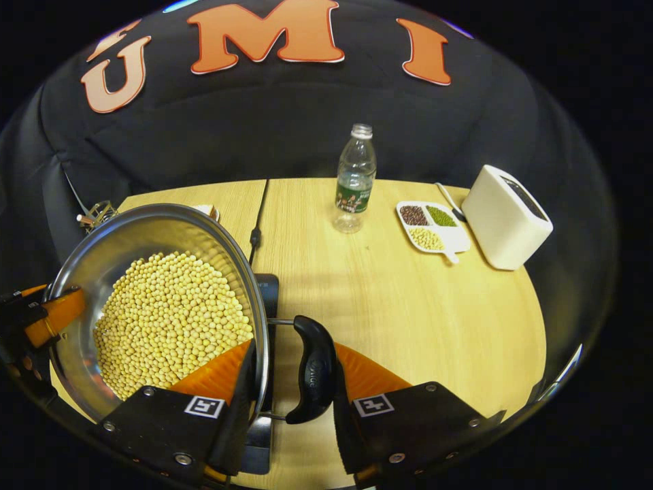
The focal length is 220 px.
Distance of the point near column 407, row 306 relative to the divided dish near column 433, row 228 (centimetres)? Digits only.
20.6
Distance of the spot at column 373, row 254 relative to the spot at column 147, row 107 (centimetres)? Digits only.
59.2
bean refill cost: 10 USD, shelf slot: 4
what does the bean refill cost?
10 USD
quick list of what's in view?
A metal pan of yellowish beans, a clear plastic bottle, a divided dish of beans, a white toaster, a wooden table, a dark backdrop with orange letters, and the gripper.
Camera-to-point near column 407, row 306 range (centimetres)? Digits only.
29.8
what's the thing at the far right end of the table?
a white toaster
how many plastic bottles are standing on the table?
just one
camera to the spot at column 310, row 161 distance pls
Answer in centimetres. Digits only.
53.1
